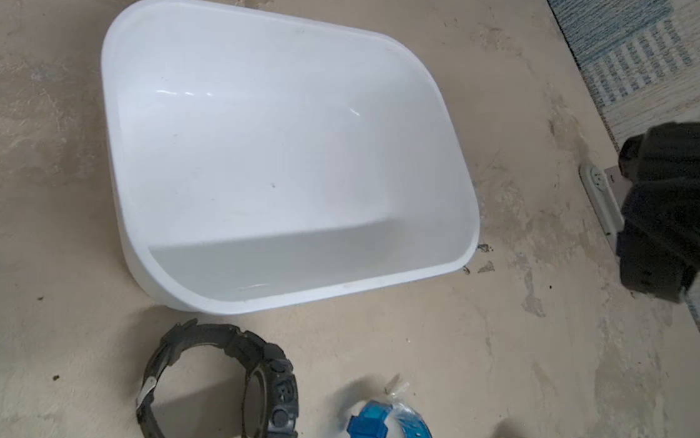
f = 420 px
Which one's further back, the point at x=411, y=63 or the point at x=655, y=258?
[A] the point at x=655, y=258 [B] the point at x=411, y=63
[B] the point at x=411, y=63
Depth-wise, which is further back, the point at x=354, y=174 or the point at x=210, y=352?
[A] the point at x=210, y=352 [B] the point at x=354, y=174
[B] the point at x=354, y=174
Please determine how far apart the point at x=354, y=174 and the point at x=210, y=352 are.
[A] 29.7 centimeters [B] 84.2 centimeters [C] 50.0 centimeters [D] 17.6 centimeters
[D] 17.6 centimeters
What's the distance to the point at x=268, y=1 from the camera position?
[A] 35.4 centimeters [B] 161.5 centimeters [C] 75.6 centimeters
[A] 35.4 centimeters
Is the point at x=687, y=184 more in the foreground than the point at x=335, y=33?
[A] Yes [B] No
[A] Yes
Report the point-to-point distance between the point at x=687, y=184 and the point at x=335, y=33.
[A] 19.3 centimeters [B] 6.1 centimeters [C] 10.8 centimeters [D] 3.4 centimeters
[A] 19.3 centimeters
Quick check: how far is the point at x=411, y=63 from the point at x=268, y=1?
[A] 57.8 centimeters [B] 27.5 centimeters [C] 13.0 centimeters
[C] 13.0 centimeters
